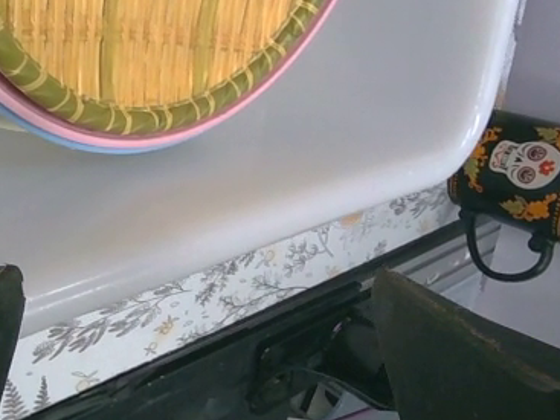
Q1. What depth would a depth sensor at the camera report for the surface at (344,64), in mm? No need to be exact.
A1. Estimated at 338 millimetres.

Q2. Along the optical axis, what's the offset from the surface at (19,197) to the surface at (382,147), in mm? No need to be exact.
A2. 81 millimetres farther.

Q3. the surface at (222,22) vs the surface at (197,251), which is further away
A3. I think the surface at (222,22).

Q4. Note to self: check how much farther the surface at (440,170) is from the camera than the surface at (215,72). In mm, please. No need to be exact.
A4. About 65 millimetres further away.

